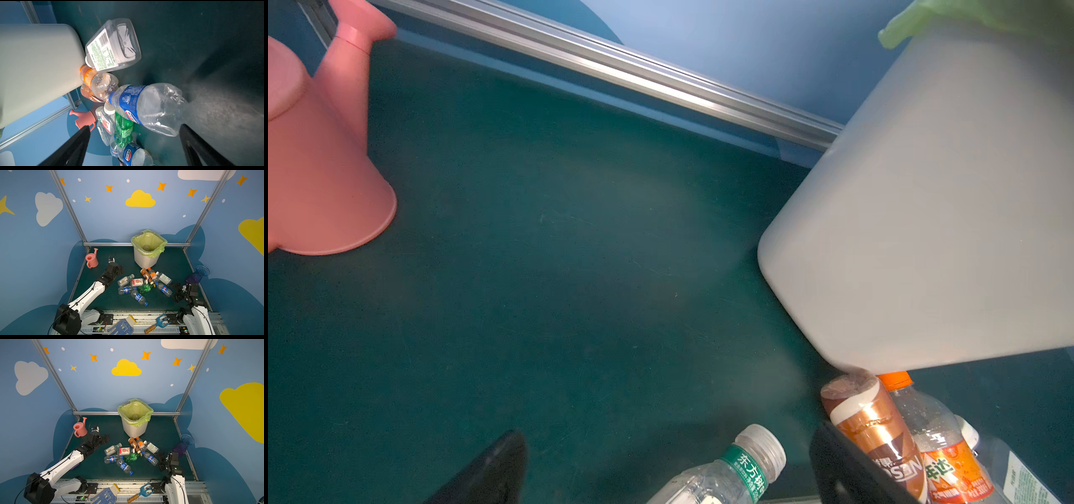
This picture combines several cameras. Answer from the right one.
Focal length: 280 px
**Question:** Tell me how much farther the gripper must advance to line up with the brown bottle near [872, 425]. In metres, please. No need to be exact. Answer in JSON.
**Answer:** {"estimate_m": 0.10}

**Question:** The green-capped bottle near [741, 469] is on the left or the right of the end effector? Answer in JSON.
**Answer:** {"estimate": "right"}

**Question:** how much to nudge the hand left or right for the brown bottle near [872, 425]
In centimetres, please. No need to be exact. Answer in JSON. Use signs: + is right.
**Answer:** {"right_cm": 19}

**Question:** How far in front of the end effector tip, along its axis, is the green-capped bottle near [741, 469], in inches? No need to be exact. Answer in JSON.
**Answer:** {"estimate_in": 3}

